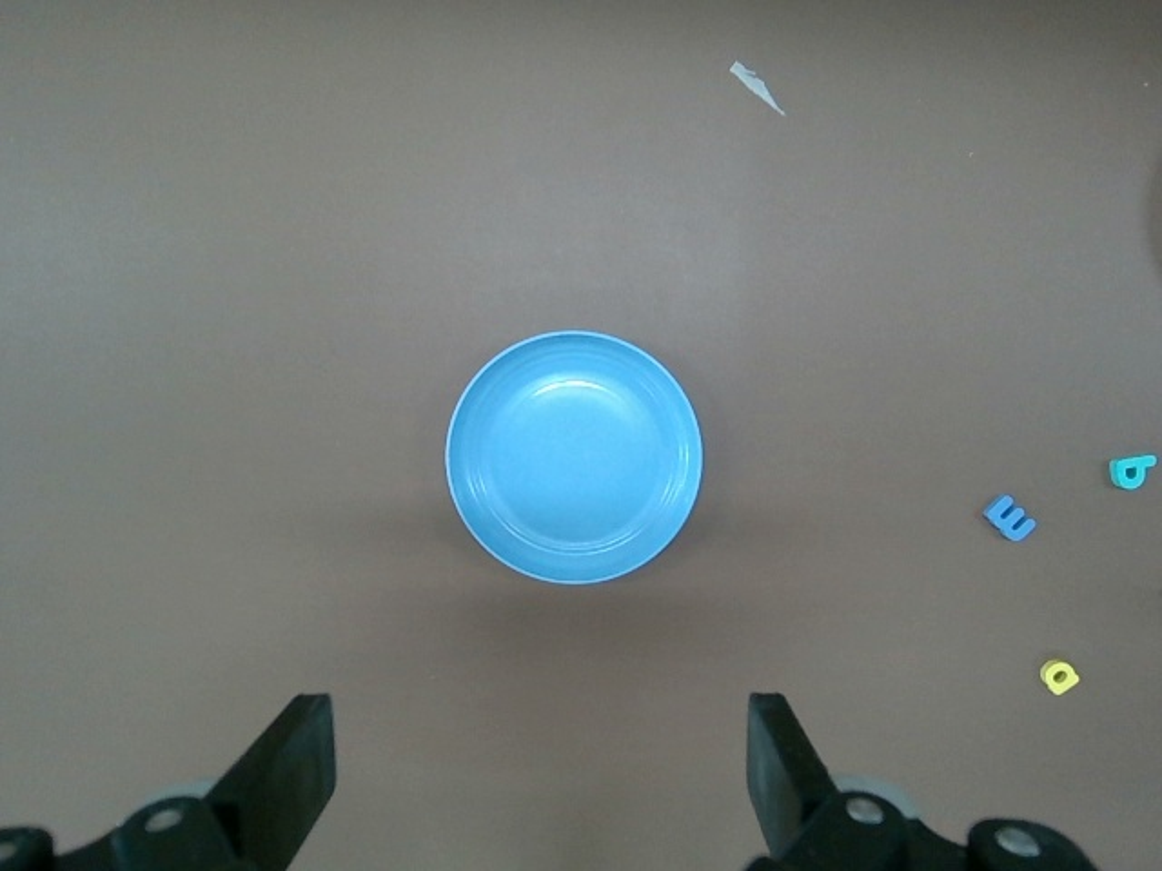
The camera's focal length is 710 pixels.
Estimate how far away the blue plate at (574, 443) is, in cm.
54.6
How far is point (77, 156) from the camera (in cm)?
54.5
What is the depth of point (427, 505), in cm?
57.1
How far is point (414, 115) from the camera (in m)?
0.538
